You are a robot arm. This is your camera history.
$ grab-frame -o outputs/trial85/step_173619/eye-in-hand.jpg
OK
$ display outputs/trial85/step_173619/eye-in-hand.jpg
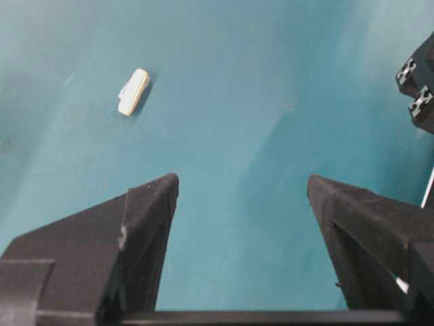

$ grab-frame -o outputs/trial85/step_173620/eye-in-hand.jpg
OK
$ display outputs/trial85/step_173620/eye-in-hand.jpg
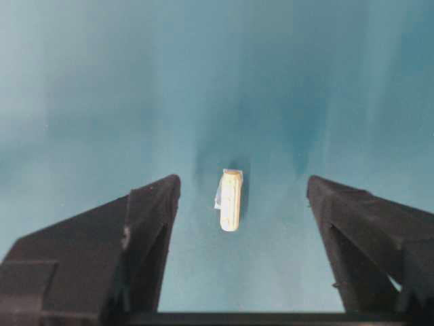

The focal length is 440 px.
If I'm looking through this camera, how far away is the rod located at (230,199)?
approx. 153 millimeters
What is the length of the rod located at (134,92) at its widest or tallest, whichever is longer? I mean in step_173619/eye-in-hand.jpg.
approx. 24 millimeters
